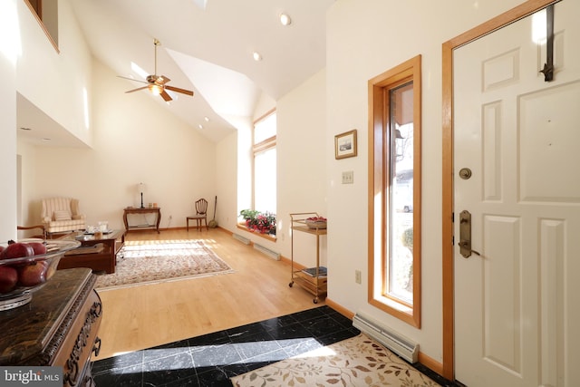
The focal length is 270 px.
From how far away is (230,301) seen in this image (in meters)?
2.94

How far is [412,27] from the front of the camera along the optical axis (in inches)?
75.0

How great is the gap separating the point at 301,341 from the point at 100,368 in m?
1.40

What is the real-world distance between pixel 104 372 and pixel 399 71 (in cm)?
290

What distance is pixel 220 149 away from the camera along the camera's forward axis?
820cm

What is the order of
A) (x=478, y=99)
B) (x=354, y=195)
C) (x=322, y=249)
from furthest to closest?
(x=322, y=249) > (x=354, y=195) > (x=478, y=99)

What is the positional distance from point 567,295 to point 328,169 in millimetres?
1923

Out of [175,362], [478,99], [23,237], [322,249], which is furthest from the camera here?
[23,237]

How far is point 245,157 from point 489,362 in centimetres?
588

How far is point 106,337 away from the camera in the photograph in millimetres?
2191

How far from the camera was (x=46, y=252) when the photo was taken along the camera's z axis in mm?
807

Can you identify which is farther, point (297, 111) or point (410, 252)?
point (297, 111)

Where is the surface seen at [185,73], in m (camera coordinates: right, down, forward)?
(-1.98, -2.27, 5.16)

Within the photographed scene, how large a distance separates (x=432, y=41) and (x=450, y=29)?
0.12m

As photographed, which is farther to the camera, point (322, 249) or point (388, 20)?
point (322, 249)

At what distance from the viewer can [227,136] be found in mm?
7480

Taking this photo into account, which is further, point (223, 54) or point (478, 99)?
point (223, 54)

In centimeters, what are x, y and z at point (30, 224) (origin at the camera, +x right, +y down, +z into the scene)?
(-596, 71, 625)

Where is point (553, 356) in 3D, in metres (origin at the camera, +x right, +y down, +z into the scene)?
(1.23, 0.76, 1.27)

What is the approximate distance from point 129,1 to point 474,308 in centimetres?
532

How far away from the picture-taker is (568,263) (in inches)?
48.3

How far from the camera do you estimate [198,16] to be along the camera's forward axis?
345 centimetres

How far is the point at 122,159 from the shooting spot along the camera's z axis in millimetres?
7449
